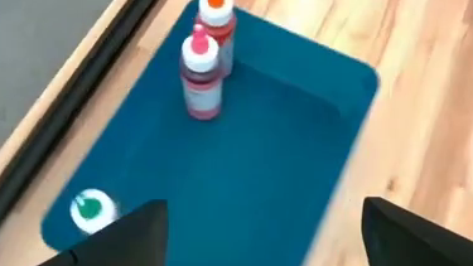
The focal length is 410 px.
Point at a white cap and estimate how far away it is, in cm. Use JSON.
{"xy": [92, 208], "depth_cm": 26.8}
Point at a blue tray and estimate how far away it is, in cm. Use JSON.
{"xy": [244, 168], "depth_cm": 39.0}
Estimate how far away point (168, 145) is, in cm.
39.5
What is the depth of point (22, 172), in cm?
36.5
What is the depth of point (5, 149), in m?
0.384
